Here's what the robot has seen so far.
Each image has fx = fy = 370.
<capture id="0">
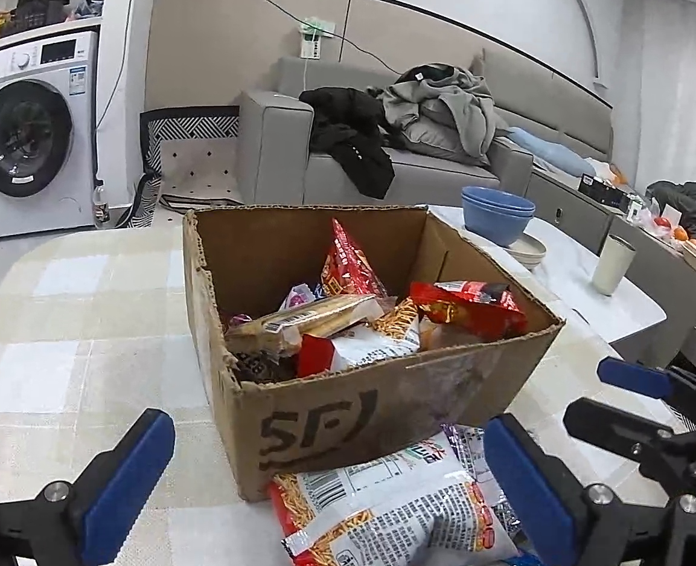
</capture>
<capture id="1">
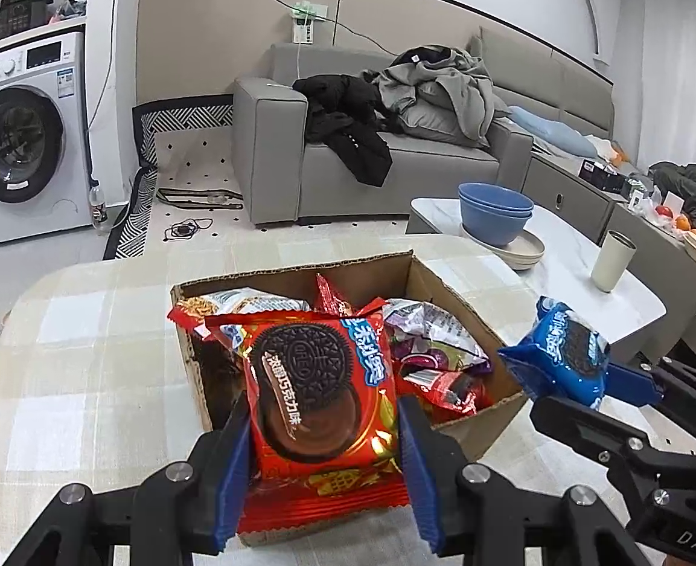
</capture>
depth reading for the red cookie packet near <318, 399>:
107 millimeters
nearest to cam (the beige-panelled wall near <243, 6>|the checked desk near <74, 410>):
The checked desk
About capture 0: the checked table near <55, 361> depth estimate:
279 millimeters
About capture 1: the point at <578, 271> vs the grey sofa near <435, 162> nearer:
The point at <578, 271>
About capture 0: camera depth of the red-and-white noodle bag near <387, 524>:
148 millimeters
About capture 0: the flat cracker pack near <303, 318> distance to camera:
238 millimeters
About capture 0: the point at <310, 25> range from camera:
2304 millimeters
